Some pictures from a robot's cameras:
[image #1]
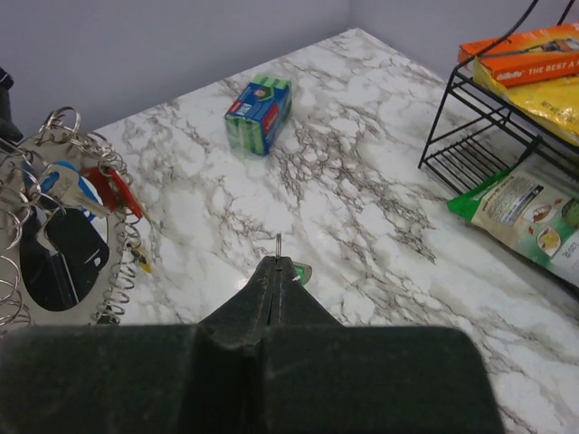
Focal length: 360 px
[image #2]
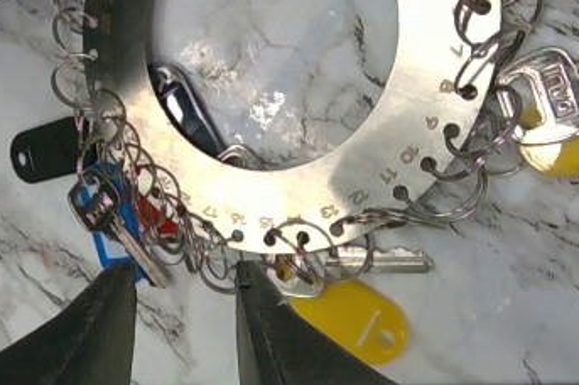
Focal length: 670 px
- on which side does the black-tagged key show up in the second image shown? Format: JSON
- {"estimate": "left"}
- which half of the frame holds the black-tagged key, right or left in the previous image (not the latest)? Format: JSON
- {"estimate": "left"}
